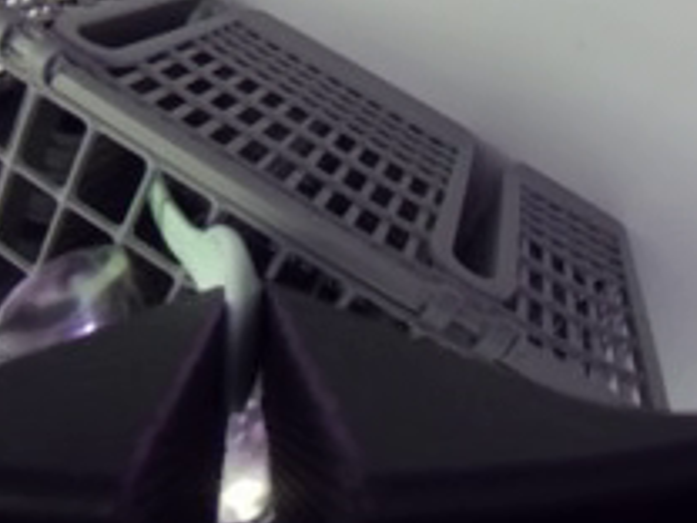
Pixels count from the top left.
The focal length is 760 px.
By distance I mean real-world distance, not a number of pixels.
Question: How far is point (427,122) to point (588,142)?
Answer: About 2.2 in apart.

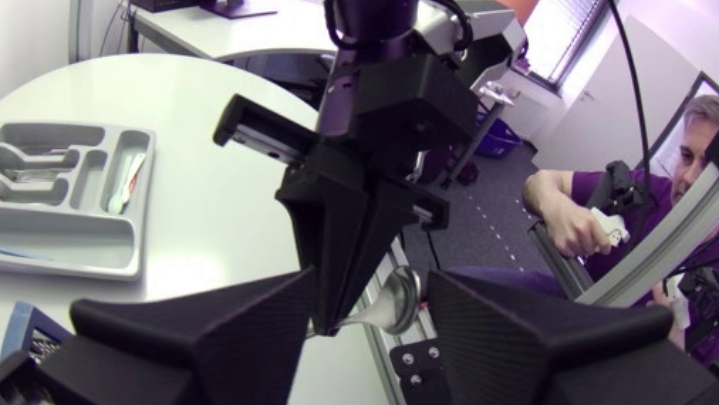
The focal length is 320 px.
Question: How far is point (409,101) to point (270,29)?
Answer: About 48.3 in apart.

